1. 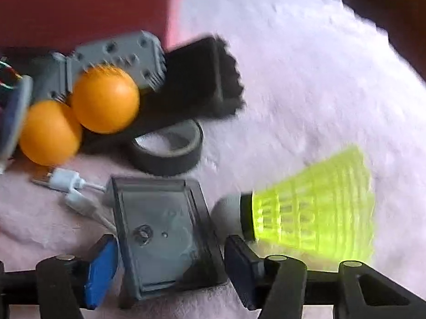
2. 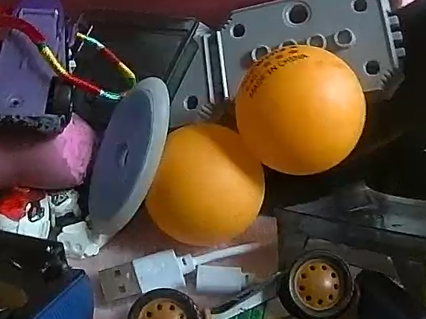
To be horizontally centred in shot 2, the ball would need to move left.
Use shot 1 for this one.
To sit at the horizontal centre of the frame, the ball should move right.
